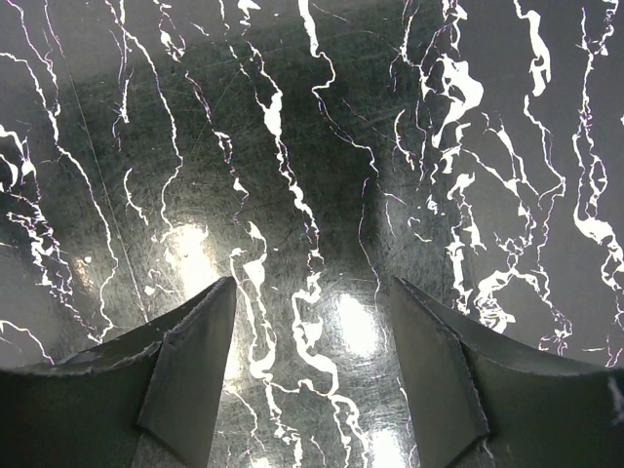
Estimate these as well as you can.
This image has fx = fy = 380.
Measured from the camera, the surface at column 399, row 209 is 26.7 cm away.
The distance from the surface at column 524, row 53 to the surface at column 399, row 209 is 12.9 cm.
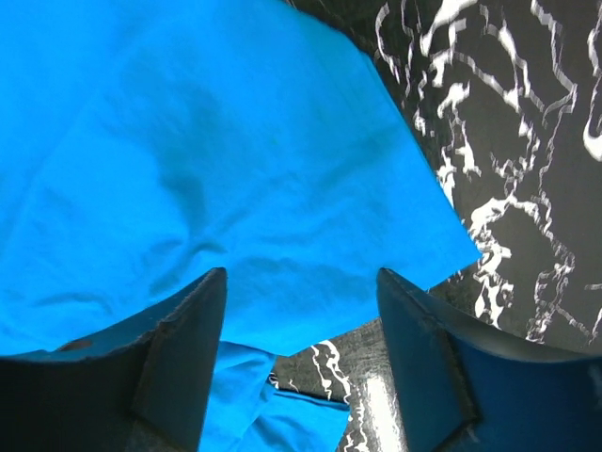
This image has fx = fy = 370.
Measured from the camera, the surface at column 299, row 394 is 28.2 cm away.
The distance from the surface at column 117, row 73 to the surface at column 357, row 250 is 18.4 cm.
